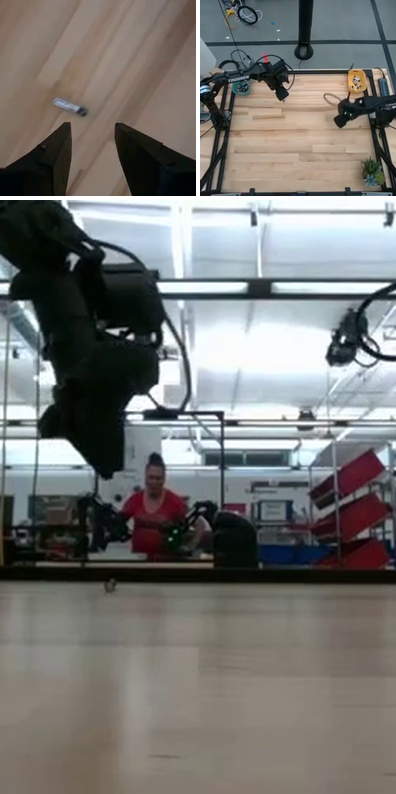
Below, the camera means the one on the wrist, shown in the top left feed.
1. Tell me whether the jaws would still fall short of the silvery battery located at 70,106 once pushed 0.054m along their axis. Yes or no?
Yes
2. How far sideways must you move the gripper to be aligned with the silvery battery located at 70,106?
Left: 0.019m
